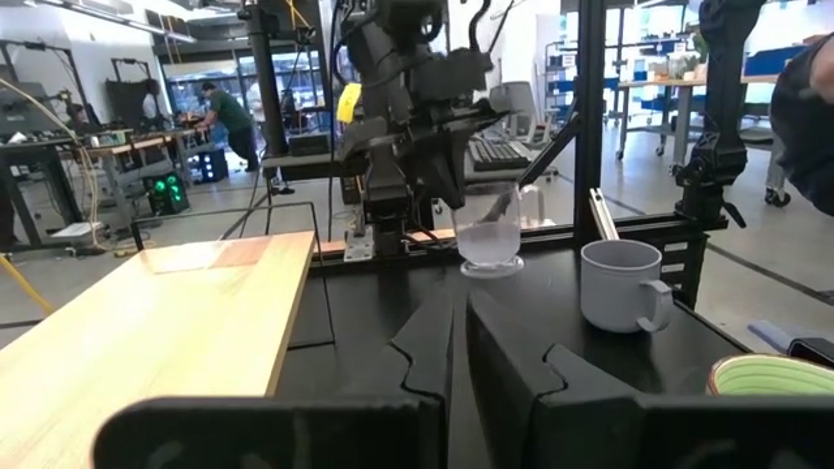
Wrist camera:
**In the camera frame (x right, y down, z forward), what are the coordinates of the handle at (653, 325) if the origin is placed at the point where the gripper's fingertips meet? Use mm.**
(242, 74, 344)

